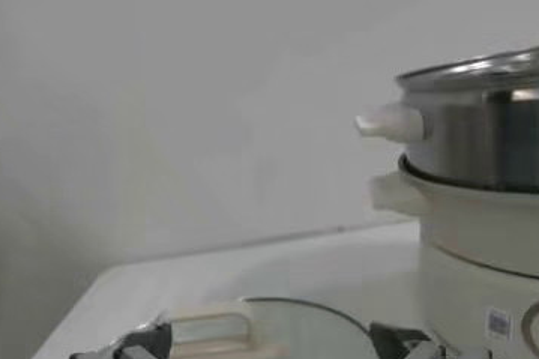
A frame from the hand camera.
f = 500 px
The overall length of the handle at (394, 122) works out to 5 centimetres.
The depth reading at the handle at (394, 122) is 37 centimetres.
